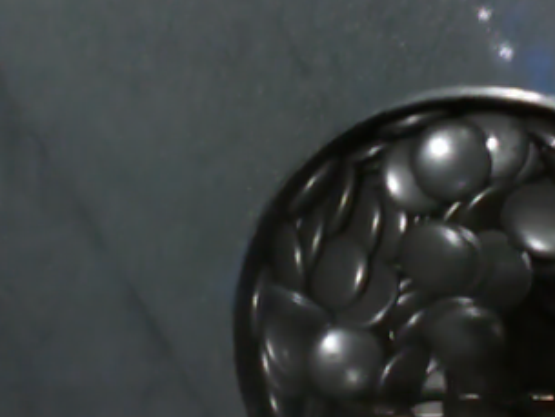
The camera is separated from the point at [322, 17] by 26.4 centimetres.
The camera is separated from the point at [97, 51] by 28.6 centimetres.
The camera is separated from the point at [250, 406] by 23.0 centimetres.
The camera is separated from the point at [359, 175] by 22.5 centimetres.
